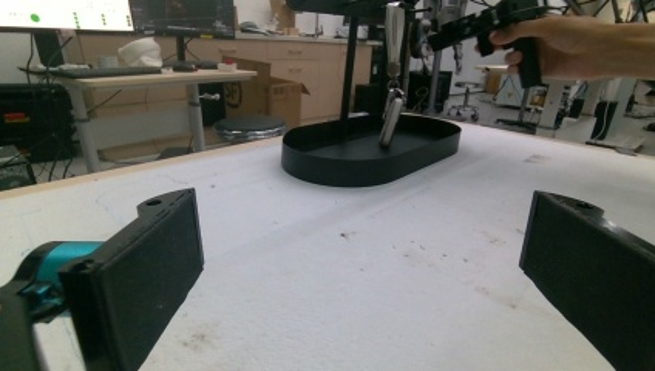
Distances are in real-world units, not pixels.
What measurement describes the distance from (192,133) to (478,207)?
187.5 cm

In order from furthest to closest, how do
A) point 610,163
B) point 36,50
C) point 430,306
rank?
point 36,50 → point 610,163 → point 430,306

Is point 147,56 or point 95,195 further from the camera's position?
point 147,56

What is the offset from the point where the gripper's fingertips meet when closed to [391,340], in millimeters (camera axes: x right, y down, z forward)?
(22, 71, 53)

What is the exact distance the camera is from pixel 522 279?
21.4cm

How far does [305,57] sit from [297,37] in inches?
7.15

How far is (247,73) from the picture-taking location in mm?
1673

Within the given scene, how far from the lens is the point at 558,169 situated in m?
0.424

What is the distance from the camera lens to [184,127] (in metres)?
1.917

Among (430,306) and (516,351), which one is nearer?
(516,351)

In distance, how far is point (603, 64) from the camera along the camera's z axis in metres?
0.375

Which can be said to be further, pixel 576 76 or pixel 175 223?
pixel 576 76

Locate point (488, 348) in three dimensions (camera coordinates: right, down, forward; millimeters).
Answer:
(80, 81, 163)

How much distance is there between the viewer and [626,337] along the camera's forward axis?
0.062 m

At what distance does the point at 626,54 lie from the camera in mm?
359

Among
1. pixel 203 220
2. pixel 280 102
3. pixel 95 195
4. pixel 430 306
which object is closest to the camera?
pixel 430 306

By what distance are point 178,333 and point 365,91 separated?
2944mm

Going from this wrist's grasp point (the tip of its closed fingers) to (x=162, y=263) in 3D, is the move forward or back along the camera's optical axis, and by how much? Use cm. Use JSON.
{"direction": "back", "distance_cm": 4.0}

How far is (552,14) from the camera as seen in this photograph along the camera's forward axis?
1.313 ft

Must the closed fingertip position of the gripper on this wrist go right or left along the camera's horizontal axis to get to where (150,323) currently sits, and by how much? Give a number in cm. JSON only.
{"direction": "left", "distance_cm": 4.6}

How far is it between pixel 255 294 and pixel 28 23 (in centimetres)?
158.6

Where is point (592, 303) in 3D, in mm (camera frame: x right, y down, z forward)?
(56, 25, 70)

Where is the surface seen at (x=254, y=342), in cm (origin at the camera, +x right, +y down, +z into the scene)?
(-3.5, 7.7, 16.1)

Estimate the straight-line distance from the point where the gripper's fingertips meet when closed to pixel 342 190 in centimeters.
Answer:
22.4

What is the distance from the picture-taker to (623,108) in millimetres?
3138

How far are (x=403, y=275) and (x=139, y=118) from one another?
1.857 m
